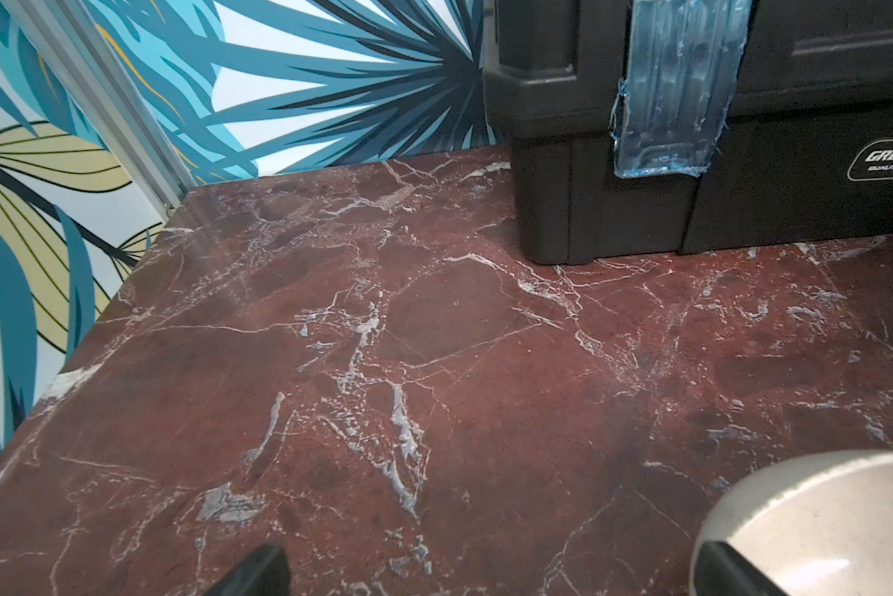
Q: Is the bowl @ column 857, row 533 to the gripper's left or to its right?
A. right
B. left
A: A
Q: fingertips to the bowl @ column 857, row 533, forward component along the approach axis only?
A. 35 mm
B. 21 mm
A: B
